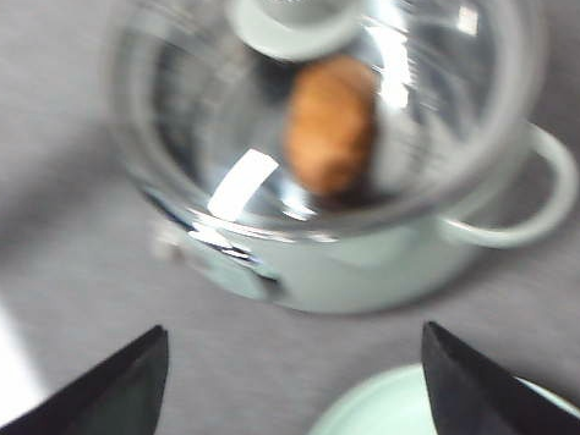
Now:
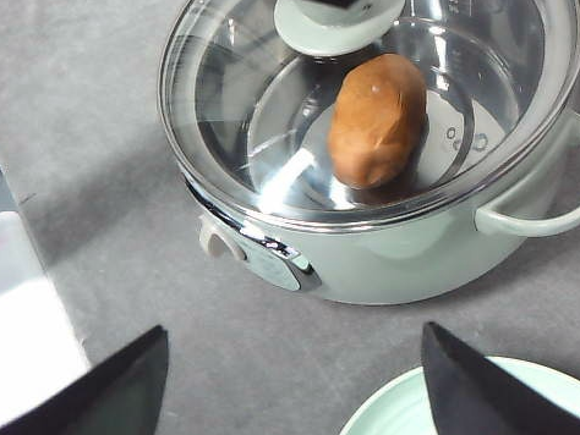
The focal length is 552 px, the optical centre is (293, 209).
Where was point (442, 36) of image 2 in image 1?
[397, 42]
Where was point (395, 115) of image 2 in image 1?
[358, 122]
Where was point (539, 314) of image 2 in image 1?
[493, 319]
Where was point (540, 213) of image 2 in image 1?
[498, 222]
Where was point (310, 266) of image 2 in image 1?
[274, 275]
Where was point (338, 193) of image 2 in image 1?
[298, 200]
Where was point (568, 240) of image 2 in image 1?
[520, 246]
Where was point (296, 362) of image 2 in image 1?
[254, 371]
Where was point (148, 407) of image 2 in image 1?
on the gripper
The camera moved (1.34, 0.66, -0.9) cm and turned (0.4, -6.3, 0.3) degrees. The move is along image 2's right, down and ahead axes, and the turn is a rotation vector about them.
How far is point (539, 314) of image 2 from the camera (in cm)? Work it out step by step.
Same point in image 1: (493, 319)
Lens distortion: small
Without the rotation = (493, 319) rotated by (-0.4, 6.3, -0.3) degrees = (566, 327)
Shift in x = 566 - 539 = 27 px
Pixels from centre = 566 - 293 = 273 px
Depth = (focal length * move right - pixels from centre * move ahead) / shift = (552 * 1.34 - 273 * (-0.9)) / 27 = (739.68 - (-245.7)) / 27 = 985.38 / 27 = 36.5 cm
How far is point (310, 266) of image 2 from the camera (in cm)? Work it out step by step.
Same point in image 1: (274, 275)
Lens distortion: small
Without the rotation = (274, 275) rotated by (-0.4, 6.3, -0.3) degrees = (335, 279)
Shift in x = 335 - 310 = 25 px
Pixels from centre = 335 - 293 = 42 px
Depth = (focal length * move right - pixels from centre * move ahead) / shift = (552 * 1.34 - 42 * (-0.9)) / 25 = (739.68 - (-37.8)) / 25 = 777.48 / 25 = 31.1 cm
